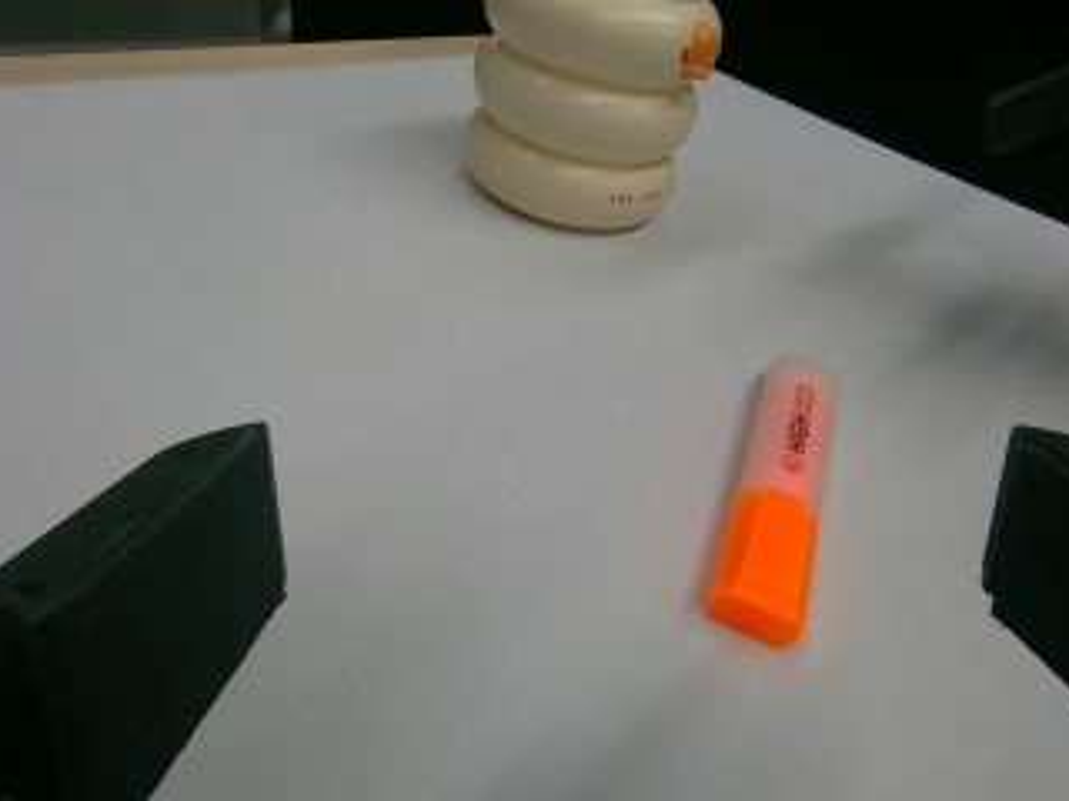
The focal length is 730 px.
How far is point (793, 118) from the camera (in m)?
0.55
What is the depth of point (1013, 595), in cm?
8.3
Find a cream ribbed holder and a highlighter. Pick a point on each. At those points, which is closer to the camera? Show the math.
Cream ribbed holder: pixel (589, 65), depth ≈ 28.6 cm
Highlighter: pixel (756, 602), depth ≈ 18.0 cm
Comparison: 18.0 < 28.6
Answer: highlighter
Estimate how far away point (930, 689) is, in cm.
18.8
